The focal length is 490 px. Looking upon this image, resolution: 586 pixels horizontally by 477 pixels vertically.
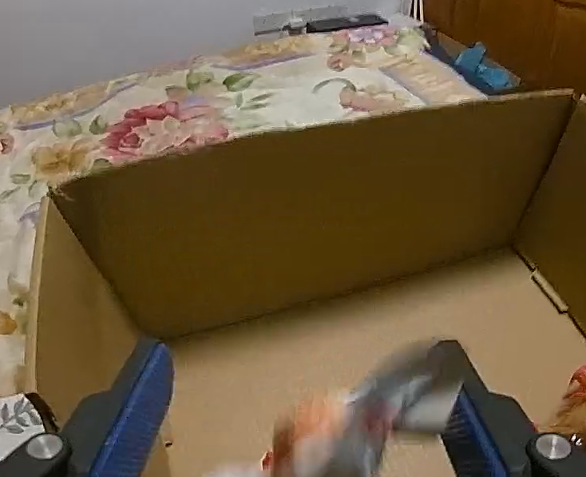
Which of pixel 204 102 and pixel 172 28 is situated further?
pixel 172 28

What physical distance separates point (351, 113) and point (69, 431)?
0.993 metres

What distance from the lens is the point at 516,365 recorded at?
0.265m

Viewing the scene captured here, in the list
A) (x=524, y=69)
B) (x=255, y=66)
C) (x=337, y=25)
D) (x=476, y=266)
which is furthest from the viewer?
(x=337, y=25)

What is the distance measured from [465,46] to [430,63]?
75.0cm

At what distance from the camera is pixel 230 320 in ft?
0.953

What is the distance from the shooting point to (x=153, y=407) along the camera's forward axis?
102 mm

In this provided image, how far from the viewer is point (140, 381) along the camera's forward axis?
100 mm

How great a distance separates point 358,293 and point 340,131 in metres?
0.118

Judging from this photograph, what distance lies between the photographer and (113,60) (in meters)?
1.761

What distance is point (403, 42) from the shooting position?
1249mm

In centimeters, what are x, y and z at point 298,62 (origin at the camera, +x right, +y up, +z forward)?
(1.2, 43.9, 117.8)

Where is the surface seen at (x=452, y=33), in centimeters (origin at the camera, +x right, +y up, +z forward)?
(66.8, 85.4, 186.0)

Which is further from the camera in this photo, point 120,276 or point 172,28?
point 172,28

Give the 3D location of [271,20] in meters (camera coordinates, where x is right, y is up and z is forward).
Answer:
(-0.091, 0.908, 1.911)

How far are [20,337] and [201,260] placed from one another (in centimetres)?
47.9

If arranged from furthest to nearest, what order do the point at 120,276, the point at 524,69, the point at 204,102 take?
the point at 524,69 > the point at 204,102 > the point at 120,276

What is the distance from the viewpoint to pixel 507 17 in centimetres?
152.5

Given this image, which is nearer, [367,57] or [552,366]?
[552,366]

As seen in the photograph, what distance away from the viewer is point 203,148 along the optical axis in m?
0.216

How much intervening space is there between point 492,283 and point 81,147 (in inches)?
35.09

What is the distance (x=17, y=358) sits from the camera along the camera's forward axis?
1.818ft

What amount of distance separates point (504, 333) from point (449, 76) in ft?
3.219
